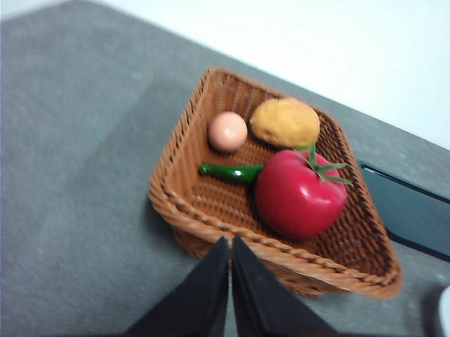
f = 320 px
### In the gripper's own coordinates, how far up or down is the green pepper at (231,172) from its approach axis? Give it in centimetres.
4.3 cm down

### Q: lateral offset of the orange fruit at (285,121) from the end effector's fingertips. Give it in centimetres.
6.4 cm right

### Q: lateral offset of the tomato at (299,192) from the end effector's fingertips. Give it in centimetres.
5.4 cm right

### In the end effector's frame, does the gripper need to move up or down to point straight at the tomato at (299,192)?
down

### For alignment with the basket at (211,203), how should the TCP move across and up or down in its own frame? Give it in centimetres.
1.9 cm left, 6.2 cm down

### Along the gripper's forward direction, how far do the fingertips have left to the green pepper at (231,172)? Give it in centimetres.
18.9 cm

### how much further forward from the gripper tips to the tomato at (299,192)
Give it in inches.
4.9 in

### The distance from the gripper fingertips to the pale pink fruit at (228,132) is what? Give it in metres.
0.227 m

